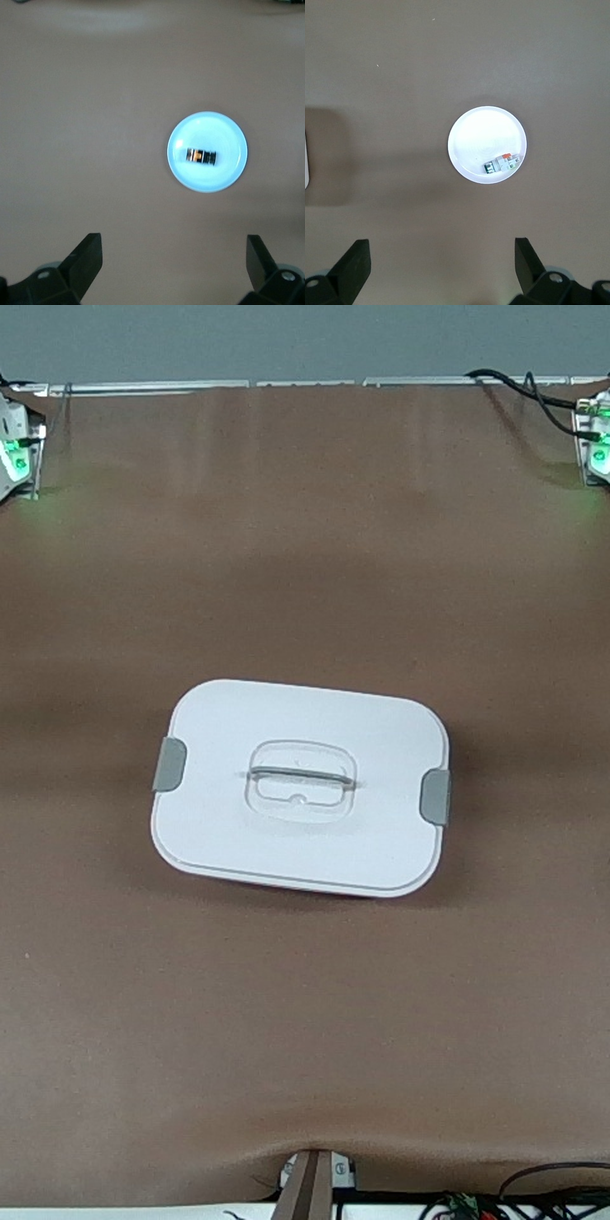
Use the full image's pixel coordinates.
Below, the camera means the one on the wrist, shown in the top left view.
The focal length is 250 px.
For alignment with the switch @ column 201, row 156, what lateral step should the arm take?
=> Roughly 37 millimetres to the right.
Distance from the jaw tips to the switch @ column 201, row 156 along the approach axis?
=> About 400 millimetres, forward only.
